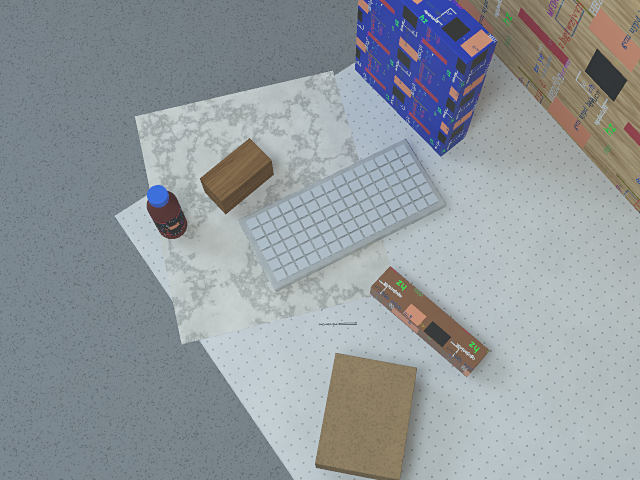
[request] Next, the distance between the block near column 237, row 176 and pixel column 351, row 40. No need to be exact.
[reply] 4 ft
[request] Next, the distance between the bottle near column 166, row 212 and pixel column 571, row 41. No need to be exact.
[reply] 2 ft
[request] Next, the distance between the box near column 425, row 63 and pixel column 270, row 473. No need to be exact.
[reply] 4 ft
[request] how far away is the block near column 237, row 176 from the camera in this shot
No need to be exact.
[reply] 4 ft
[request] How far is the bottle near column 166, row 212 from where the picture was taken? No need to be exact.
[reply] 4 ft
[request] Find the distance between the box near column 425, row 63 and the camera. No need to be exact.
[reply] 4 ft
[request] Estimate how far from the lens pixel column 391, row 206 is. No need to be exact.
[reply] 4 ft
[request] Can you tell me which is farther away, pixel column 270, row 473 or pixel column 505, row 419?
[reply] Pixel column 270, row 473
